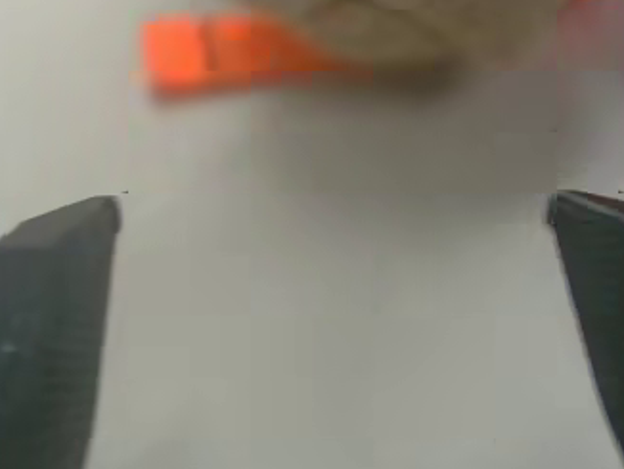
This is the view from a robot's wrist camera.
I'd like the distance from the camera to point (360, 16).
roughly 14 centimetres
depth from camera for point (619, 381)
roughly 9 centimetres
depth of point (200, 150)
roughly 18 centimetres
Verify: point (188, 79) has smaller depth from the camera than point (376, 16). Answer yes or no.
no
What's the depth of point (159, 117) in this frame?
roughly 18 centimetres
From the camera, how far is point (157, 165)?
roughly 17 centimetres
